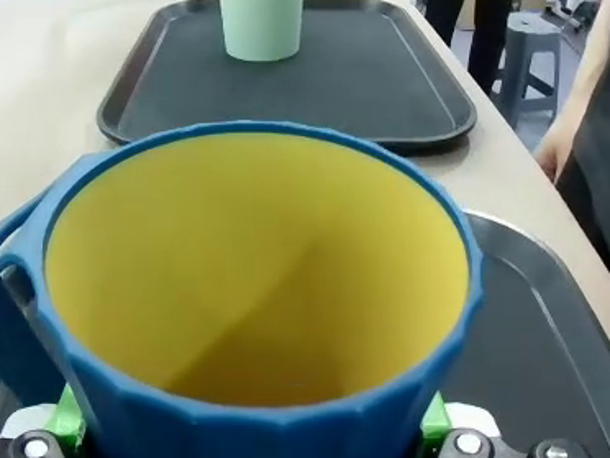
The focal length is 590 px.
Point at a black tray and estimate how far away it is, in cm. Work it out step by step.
Position in the image: (368, 77)
Edge pixels: (124, 65), (453, 78)
Span in the image = √((453 − 124)² + (78 − 65)²) = 329 px
Physical span ≈ 27.3 cm
Distance = focal length × physical span / span in the image = 590 × 27.3 / 329 = 49.0 cm
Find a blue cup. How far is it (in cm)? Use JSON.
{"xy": [250, 296], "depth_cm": 14.9}
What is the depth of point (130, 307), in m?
0.132
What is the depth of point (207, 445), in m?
0.075
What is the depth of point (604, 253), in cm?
36.0
